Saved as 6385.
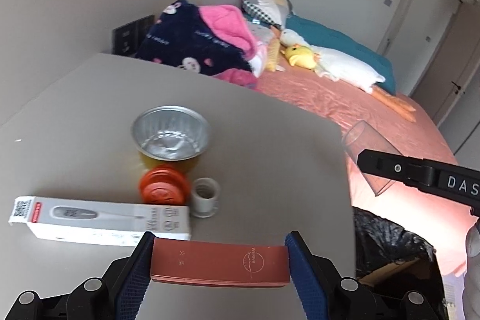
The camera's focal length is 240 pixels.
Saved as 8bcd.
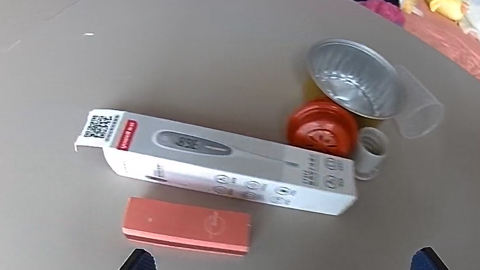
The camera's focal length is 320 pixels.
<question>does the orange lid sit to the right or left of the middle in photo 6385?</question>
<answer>Left</answer>
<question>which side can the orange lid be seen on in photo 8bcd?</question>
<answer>Right</answer>
